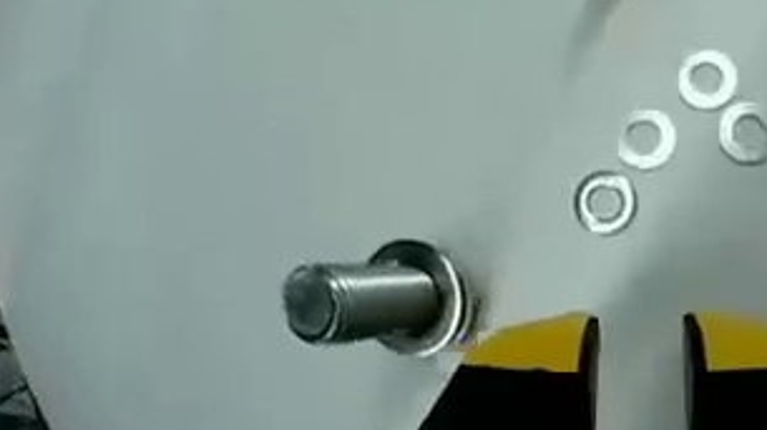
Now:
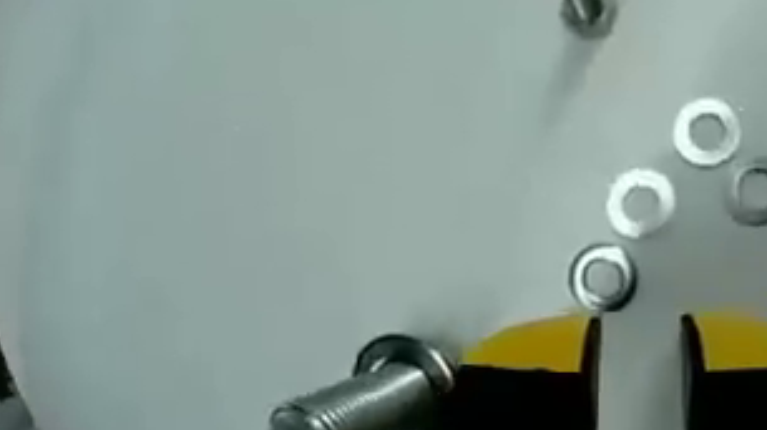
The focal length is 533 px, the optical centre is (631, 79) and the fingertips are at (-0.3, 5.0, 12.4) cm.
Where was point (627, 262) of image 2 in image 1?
[629, 190]
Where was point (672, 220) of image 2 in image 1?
[672, 155]
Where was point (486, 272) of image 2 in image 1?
[498, 192]
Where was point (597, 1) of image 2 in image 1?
out of view
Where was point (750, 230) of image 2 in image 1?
[742, 168]
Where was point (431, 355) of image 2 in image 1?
[442, 263]
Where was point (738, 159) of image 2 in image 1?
[733, 105]
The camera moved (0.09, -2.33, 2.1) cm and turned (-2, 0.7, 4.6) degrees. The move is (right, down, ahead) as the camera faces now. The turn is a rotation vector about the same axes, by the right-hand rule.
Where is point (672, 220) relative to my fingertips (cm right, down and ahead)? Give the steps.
Same point in image 1: (672, 155)
Lens distortion: small
Without the rotation = (672, 155) rotated by (2, -0.7, -4.6) degrees = (670, 133)
Shift in y = 133 − 220 = -87 px
Pixels from centre = 133 − 79 = 54 px
Depth = (focal length × move down − pixels from centre × move ahead) ÷ shift = (533 × (-2.33) − 54 × 2.1) ÷ (-87) = (-1241.89 − 113.4) ÷ (-87) = -1355.29 ÷ (-87) = 15.6 cm
Right of the camera = (x − centre x) × depth ÷ focal length = (672 − 631) × 15.6 ÷ 533 = 1.2 cm
Down from the camera = (y − centre y) × depth ÷ focal length = (220 − 79) × 15.6 ÷ 533 = 4.1 cm
Offset = (right, down, depth) − fingertips = (1.2, 4.1, 15.6) − (-0.3, 5.0, 12.4) = (1.5, -0.9, 3.2) cm
Between the fingers? no
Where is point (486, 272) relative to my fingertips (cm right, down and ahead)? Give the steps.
Same point in image 1: (498, 192)
Lens distortion: too large to triangulate
Depth ≈ 15.0 cm
Right of the camera ≈ -4.4 cm
Down from the camera ≈ 5.9 cm
Offset = (right, down, depth) − fingertips = (-4.4, 5.9, 15.0) − (-0.3, 5.0, 12.4) = (-4.1, 0.9, 2.6) cm
Between the fingers? no
